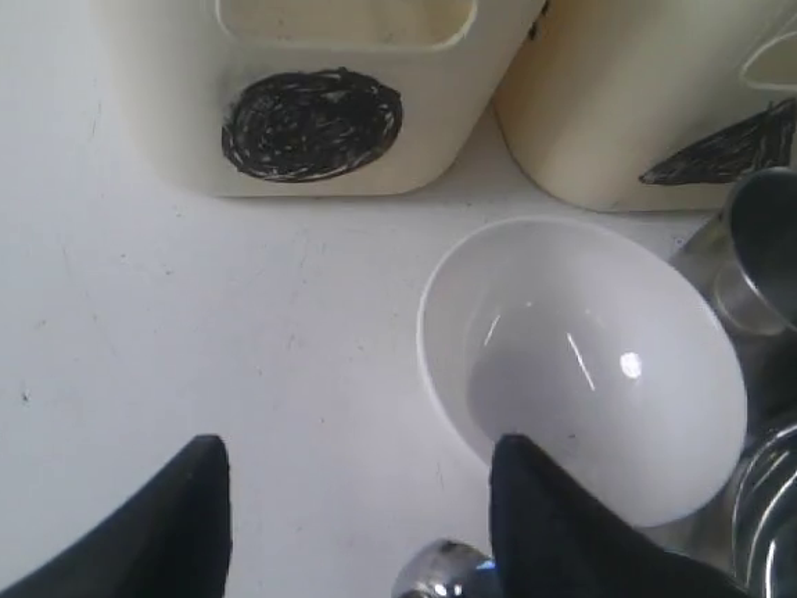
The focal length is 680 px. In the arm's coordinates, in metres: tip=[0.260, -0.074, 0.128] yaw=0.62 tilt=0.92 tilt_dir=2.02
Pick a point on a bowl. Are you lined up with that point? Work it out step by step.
Bowl: at (564, 339)
Going straight down, the gripper lands at: (276, 592)
Offset right in the image ≈ 0.117 m
Offset up in the image ≈ 0.104 m
Image right, in the arm's axes = (cos(yaw), sin(yaw)) = (cos(0.62), sin(0.62)) = (0.814, 0.581)
Image up, in the arm's axes = (-sin(yaw), cos(yaw)) = (-0.581, 0.814)
Move = offset right × image right + offset up × image up = 0.117 × (0.814, 0.581) + 0.104 × (-0.581, 0.814) = (0.035, 0.153) m
New position = tip + move = (0.260, -0.074) + (0.035, 0.153) = (0.295, 0.079) m
Distance to move = √(0.035² + 0.153²) = 0.157 m
Lined up (within 0.02 m)? 0.157 ≥ 0.02, so no
